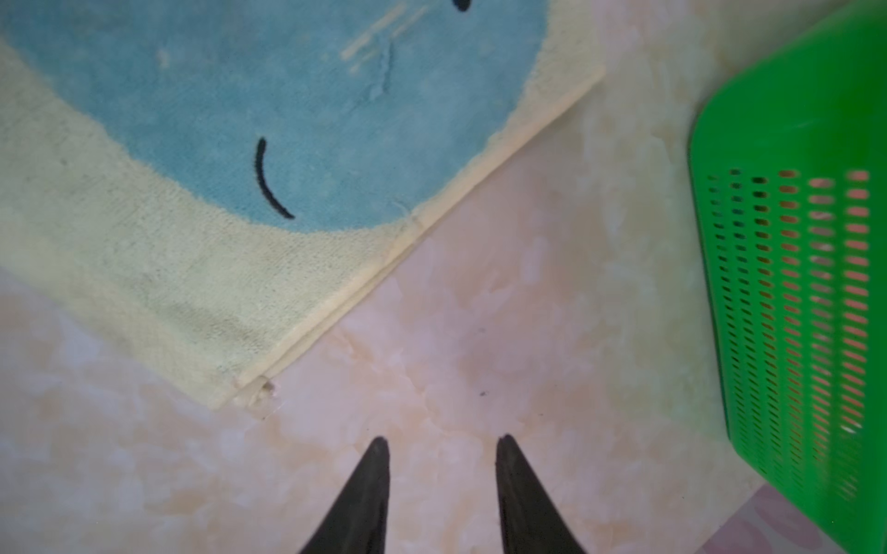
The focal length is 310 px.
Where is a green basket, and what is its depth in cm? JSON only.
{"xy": [790, 133], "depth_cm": 13.7}
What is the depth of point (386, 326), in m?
0.16
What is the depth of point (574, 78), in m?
0.16
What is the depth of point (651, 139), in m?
0.18
